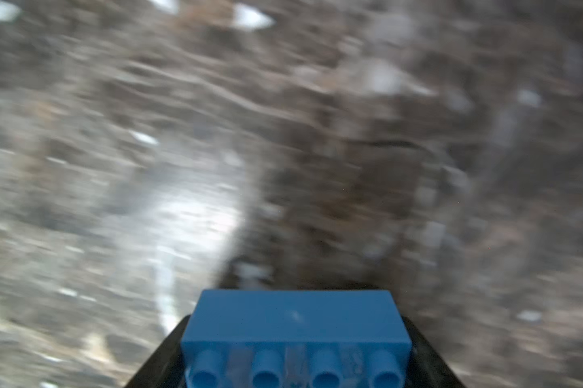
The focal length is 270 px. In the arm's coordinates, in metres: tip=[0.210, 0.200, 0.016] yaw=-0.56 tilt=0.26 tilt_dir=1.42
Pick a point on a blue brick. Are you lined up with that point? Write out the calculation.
Blue brick: pixel (293, 314)
Spot straight below the gripper: (294, 326)
Gap right in the picture ≈ 0.001 m
Gap up in the picture ≈ 0.012 m
Picture right, in the arm's axes = (cos(yaw), sin(yaw)) = (cos(-0.56), sin(-0.56)) = (0.847, -0.531)
Picture up, in the arm's axes = (-sin(yaw), cos(yaw)) = (0.531, 0.847)
Move = gap right × picture right + gap up × picture up = 0.001 × (0.847, -0.531) + 0.012 × (0.531, 0.847) = (0.007, 0.010) m
Target = tip + move = (0.210, 0.200) + (0.007, 0.010) = (0.217, 0.210) m
Length of the move = √(0.007² + 0.010²) = 0.012 m
Lined up (within 0.02 m)? 0.012 < 0.02, so yes
